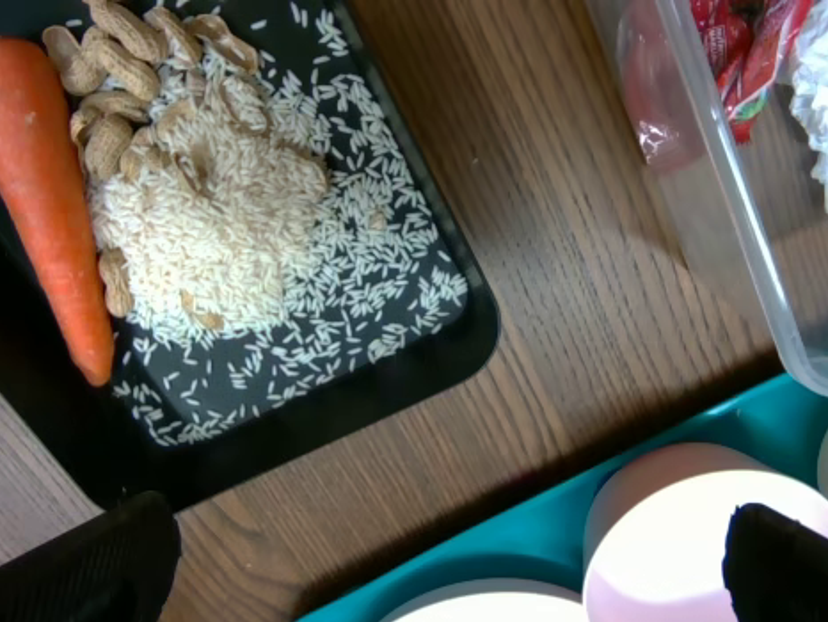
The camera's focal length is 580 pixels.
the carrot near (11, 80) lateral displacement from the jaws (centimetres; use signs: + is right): -15.2
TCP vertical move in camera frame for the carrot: up
